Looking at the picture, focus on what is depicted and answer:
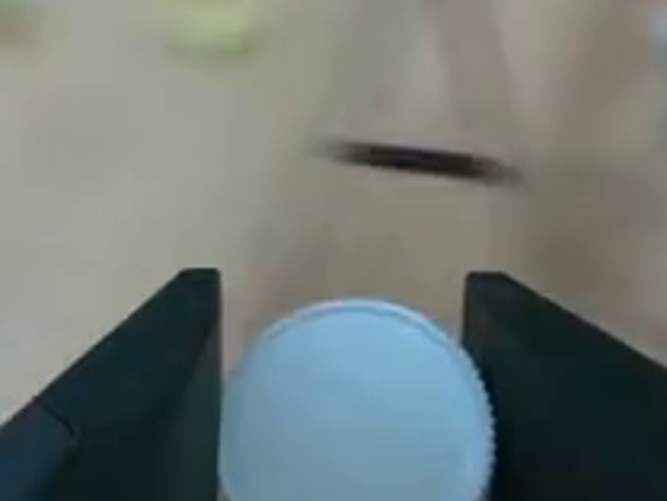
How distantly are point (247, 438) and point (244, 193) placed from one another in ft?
0.609

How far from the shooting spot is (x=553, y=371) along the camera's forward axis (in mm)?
84

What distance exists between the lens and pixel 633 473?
0.071 meters

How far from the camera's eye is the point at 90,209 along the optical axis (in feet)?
0.954

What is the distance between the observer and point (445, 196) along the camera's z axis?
17.52 inches

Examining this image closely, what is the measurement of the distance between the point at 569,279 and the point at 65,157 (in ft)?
0.665

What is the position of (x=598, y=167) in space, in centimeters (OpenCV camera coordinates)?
(10.8, -3.5, 43.3)

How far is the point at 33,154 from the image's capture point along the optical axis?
0.310 m

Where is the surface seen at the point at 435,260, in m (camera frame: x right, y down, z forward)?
(0.040, 0.003, 0.428)

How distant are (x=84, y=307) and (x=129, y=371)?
19.6 cm

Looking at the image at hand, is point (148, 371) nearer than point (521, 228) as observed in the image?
Yes

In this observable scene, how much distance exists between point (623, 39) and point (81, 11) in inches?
9.86

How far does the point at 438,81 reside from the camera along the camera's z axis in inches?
18.95

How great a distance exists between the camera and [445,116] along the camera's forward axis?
46.9 cm

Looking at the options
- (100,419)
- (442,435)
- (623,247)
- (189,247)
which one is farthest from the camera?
(623,247)

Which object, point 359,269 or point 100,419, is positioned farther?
point 359,269

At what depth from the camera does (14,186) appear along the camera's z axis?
303 millimetres

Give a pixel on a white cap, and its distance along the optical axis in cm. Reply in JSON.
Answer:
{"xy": [355, 441], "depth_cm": 9.6}
